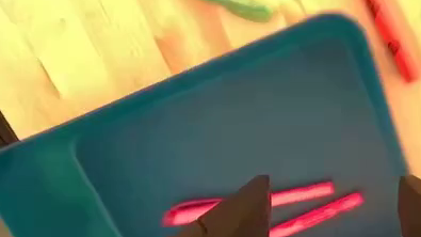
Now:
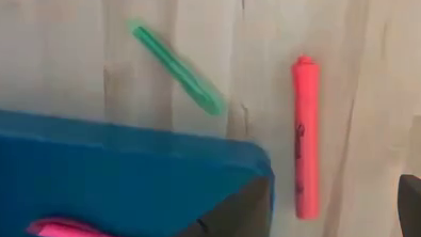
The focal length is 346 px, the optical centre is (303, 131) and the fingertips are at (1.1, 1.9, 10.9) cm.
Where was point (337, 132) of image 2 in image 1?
out of view
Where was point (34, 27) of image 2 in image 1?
[84, 32]
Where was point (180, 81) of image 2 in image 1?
[223, 4]
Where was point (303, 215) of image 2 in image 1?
[410, 76]
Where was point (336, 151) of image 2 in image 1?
out of view
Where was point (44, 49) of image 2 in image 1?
[100, 49]
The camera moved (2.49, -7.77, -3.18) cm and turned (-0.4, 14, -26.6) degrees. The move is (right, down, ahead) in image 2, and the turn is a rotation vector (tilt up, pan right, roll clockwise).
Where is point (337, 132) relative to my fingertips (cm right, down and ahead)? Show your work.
Same point in image 1: out of view, so can't triangulate
Depth by eye ≈ 26.3 cm
Right of the camera = (x - centre x) · depth / focal length = (337 - 303) · 26.3 / 346 = 2.6 cm
Down from the camera = (y - centre y) · depth / focal length = (132 - 131) · 26.3 / 346 = 0.1 cm
From the fingertips = (right, down, depth) - fingertips = (2.6, 0.1, 26.3) - (1.1, 1.9, 10.9) = (1.5, -1.8, 15.4) cm
Between the fingers? no
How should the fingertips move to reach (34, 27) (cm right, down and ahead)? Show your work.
Same point in image 1: (84, 32)
Lens distortion: small
Corrected for the turn = (84, 32) rotated by (0.4, -14, 26.6) degrees = (33, -117)
Disparity in y = -117 - 27 = -144 px
Pixels from centre = -117 - 131 = -248 px
Depth = (focal length · move down - pixels from centre · move ahead) / disparity = (346 · (-7.77) - (-248) · (-3.18)) / (-144) = (-2688.42 - 788.64) / (-144) = -3477.06 / (-144) = 24.1 cm
Right of the camera ≈ -18.9 cm
Down from the camera ≈ -7.4 cm
From the fingertips = (right, down, depth) - fingertips = (-18.9, -7.4, 24.1) - (1.1, 1.9, 10.9) = (-20.0, -9.3, 13.2) cm
Between the fingers? no
